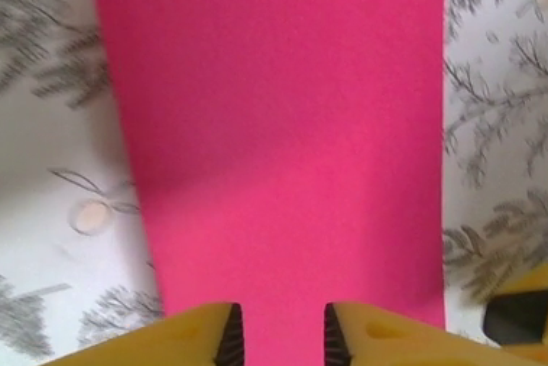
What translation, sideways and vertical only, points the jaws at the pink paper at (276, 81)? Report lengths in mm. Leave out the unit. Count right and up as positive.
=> -1, 20
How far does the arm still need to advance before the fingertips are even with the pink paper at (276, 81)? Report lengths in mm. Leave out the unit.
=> 58
